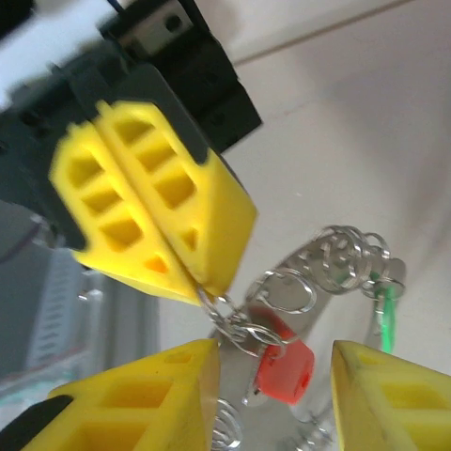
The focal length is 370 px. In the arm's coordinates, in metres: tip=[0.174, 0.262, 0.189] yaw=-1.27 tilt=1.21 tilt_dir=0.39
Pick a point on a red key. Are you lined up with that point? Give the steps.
Red key: at (284, 367)
Going straight down, the gripper lands at: (302, 403)
Offset right in the picture ≈ -0.004 m
Offset up in the picture ≈ 0.008 m
Picture right, in the arm's axes = (cos(yaw), sin(yaw)) = (cos(-1.27), sin(-1.27)) = (0.296, -0.955)
Picture up, in the arm's axes = (-sin(yaw), cos(yaw)) = (0.955, 0.296)
Move = offset right × picture right + offset up × picture up = -0.004 × (0.296, -0.955) + 0.008 × (0.955, 0.296) = (0.006, 0.006) m
Goal = tip + move = (0.174, 0.262) + (0.006, 0.006) = (0.180, 0.268) m
Distance to move = √(0.006² + 0.006²) = 0.008 m
Lined up (within 0.02 m)? 0.008 < 0.02, so yes
